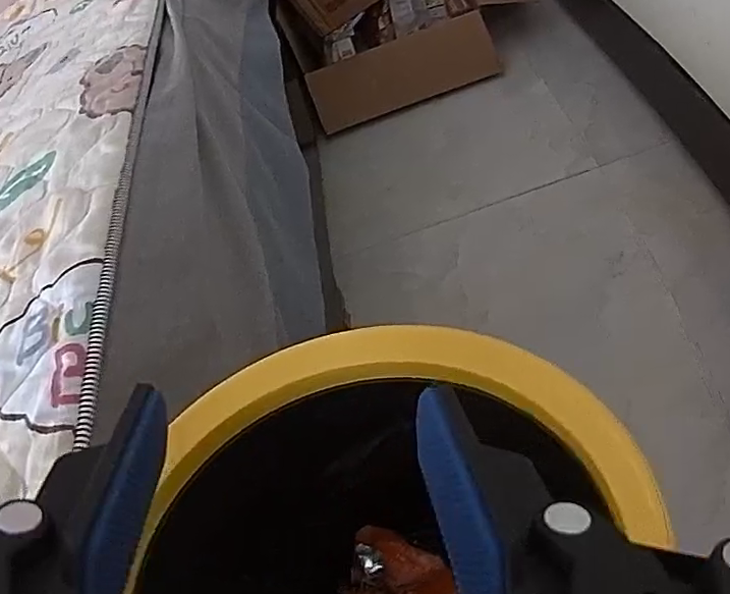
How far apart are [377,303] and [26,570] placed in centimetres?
99.7

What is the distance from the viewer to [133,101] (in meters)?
0.58

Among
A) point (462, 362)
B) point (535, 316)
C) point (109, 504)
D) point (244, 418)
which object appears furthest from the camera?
point (535, 316)

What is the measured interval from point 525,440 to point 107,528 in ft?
0.79

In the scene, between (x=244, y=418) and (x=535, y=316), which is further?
(x=535, y=316)

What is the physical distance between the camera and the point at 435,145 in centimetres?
126.3

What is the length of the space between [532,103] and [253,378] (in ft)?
3.57

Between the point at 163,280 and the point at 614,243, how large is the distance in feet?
2.47

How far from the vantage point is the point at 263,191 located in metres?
0.72

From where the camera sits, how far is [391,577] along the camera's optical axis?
39.7 cm

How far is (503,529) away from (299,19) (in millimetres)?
1418

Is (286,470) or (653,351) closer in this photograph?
(286,470)

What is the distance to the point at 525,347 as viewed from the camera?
0.91 meters

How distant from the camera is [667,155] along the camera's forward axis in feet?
3.33

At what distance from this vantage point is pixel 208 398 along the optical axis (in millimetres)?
324

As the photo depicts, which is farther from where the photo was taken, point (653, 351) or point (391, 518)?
point (653, 351)

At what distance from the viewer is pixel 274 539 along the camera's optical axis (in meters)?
0.37

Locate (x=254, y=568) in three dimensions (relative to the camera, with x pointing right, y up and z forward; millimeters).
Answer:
(-66, -172, 365)

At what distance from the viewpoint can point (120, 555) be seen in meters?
0.09

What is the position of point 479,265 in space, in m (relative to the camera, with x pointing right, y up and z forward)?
(0.191, 0.051, 1.038)

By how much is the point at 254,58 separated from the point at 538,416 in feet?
2.50

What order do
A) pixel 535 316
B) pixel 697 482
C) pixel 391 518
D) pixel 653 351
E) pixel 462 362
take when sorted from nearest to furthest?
1. pixel 462 362
2. pixel 391 518
3. pixel 697 482
4. pixel 653 351
5. pixel 535 316

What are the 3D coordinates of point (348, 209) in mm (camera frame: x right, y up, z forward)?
(-32, 174, 1237)
